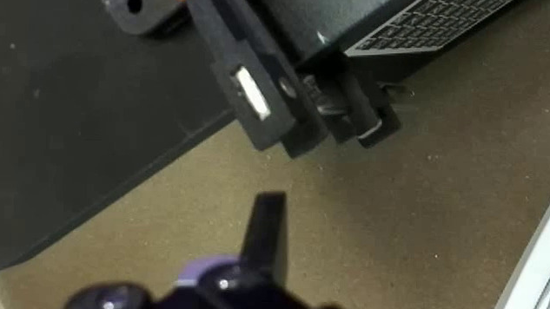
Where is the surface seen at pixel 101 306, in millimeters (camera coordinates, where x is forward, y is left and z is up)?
(108, 28, -25)

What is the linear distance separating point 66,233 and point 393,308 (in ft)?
2.408

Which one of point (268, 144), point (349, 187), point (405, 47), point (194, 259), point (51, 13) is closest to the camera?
point (268, 144)

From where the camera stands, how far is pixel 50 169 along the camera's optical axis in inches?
11.64

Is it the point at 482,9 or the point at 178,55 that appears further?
the point at 482,9

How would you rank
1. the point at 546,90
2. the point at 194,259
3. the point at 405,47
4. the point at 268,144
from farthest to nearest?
the point at 194,259, the point at 546,90, the point at 405,47, the point at 268,144

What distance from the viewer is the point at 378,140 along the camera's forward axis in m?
0.302

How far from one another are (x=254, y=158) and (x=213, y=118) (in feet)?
2.544

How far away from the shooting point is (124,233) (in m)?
1.162

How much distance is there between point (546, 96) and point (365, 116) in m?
0.649

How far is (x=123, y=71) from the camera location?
27.4cm

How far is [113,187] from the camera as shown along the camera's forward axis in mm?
283

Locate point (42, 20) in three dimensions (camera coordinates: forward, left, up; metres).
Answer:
(0.289, 0.101, 0.059)

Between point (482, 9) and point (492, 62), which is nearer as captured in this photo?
point (482, 9)

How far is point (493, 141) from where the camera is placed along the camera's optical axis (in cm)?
86.6

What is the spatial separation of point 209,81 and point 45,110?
0.084m

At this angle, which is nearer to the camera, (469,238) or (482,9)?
(482,9)

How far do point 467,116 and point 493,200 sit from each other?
0.403 feet

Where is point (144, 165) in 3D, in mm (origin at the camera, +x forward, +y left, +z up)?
(275, 54, -4)

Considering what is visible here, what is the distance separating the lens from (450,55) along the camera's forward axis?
0.880 metres

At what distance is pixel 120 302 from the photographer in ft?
0.358

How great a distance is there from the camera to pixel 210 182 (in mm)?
1075

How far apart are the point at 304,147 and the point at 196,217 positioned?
894mm
